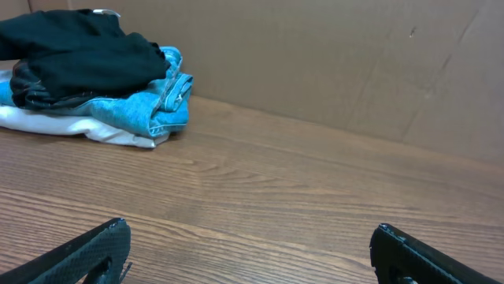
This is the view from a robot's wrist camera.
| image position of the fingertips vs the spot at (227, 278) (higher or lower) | Higher. |
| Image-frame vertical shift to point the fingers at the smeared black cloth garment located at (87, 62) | Up. |
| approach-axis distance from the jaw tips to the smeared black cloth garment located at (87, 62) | 288 millimeters. |
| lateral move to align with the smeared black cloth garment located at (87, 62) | Left 227 millimeters. |
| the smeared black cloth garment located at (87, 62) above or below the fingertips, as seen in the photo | Above. |
